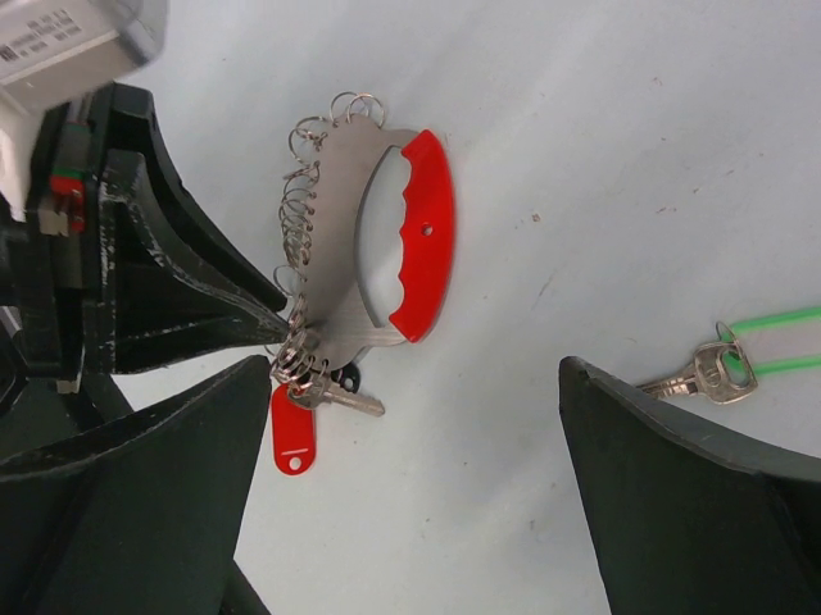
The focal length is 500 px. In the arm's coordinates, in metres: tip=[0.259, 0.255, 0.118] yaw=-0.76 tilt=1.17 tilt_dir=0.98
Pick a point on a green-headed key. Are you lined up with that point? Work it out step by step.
Green-headed key: at (719, 372)
Spot straight below the gripper: (492, 395)
Gap right in the picture ≈ 0.096 m
Gap up in the picture ≈ 0.006 m
Picture right, in the arm's axes = (cos(yaw), sin(yaw)) = (cos(-0.76), sin(-0.76)) = (0.725, -0.689)
Picture up, in the arm's axes = (-sin(yaw), cos(yaw)) = (0.689, 0.725)
Move = gap right * picture right + gap up * picture up = 0.096 * (0.725, -0.689) + 0.006 * (0.689, 0.725) = (0.074, -0.062) m
Goal = tip + move = (0.259, 0.255) + (0.074, -0.062) = (0.333, 0.193) m
Length of the move = sqrt(0.074^2 + (-0.062)^2) = 0.097 m
Lined up (within 0.02 m)? 0.097 >= 0.02, so no
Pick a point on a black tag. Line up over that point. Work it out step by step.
Black tag: at (348, 376)
Spot straight below the gripper: (492, 395)
Gap right in the picture ≈ -0.077 m
Gap up in the picture ≈ 0.013 m
Picture right, in the arm's axes = (cos(yaw), sin(yaw)) = (cos(-0.76), sin(-0.76)) = (0.725, -0.689)
Picture up, in the arm's axes = (-sin(yaw), cos(yaw)) = (0.689, 0.725)
Move = gap right * picture right + gap up * picture up = -0.077 * (0.725, -0.689) + 0.013 * (0.689, 0.725) = (-0.047, 0.062) m
Goal = tip + move = (0.259, 0.255) + (-0.047, 0.062) = (0.212, 0.317) m
Length of the move = sqrt((-0.047)^2 + 0.062^2) = 0.078 m
Lined up before the move (within 0.02 m)? 0.078 >= 0.02, so no
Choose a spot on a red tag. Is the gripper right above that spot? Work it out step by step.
Red tag: at (294, 432)
Spot straight below the gripper: (492, 395)
Gap right in the picture ≈ -0.109 m
Gap up in the picture ≈ -0.016 m
Picture right, in the arm's axes = (cos(yaw), sin(yaw)) = (cos(-0.76), sin(-0.76)) = (0.725, -0.689)
Picture up, in the arm's axes = (-sin(yaw), cos(yaw)) = (0.689, 0.725)
Move = gap right * picture right + gap up * picture up = -0.109 * (0.725, -0.689) + (-0.016) * (0.689, 0.725) = (-0.090, 0.064) m
Goal = tip + move = (0.259, 0.255) + (-0.090, 0.064) = (0.169, 0.319) m
Length of the move = sqrt((-0.090)^2 + 0.064^2) = 0.110 m
Lined up (within 0.02 m)? 0.110 >= 0.02, so no
